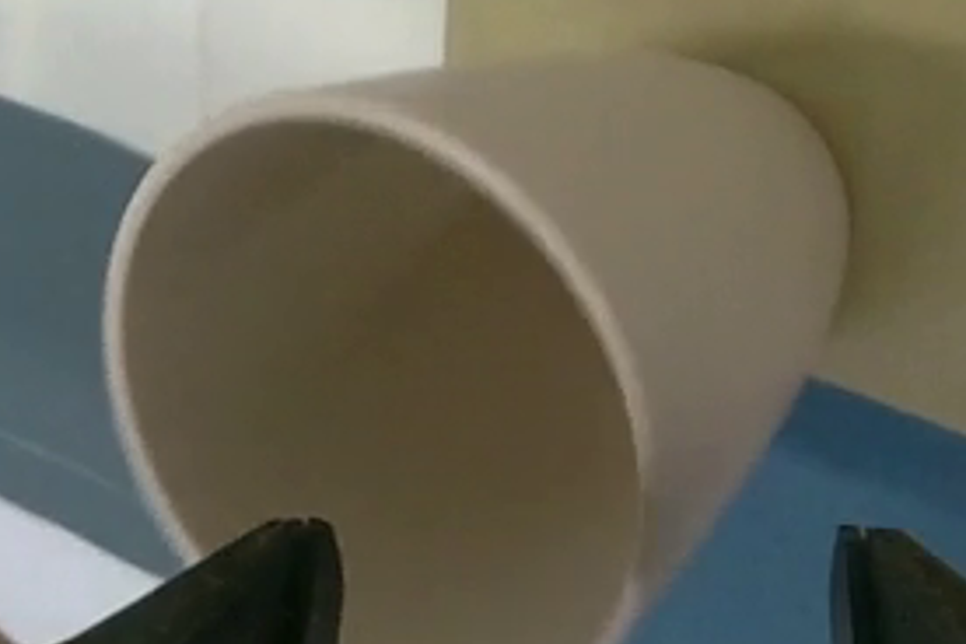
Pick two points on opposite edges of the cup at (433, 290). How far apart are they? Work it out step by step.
True size ≈ 7.3 cm
Opposite edges: (211, 124), (721, 506)
Apparent size = √((721 − 211)² + (506 − 124)²) = 637 px
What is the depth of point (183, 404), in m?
0.180
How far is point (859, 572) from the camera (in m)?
0.143
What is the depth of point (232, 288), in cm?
18.3
